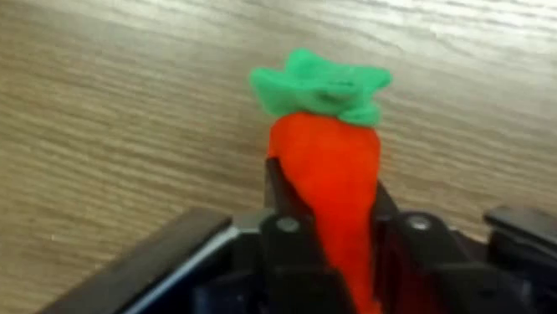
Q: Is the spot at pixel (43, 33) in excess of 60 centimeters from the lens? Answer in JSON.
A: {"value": false}
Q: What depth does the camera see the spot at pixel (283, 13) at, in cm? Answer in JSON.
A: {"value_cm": 23.9}
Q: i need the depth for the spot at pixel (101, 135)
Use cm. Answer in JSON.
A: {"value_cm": 24.0}
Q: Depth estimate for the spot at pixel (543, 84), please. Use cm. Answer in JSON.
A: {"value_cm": 23.9}
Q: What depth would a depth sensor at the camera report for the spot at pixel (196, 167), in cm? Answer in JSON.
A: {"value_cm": 24.0}
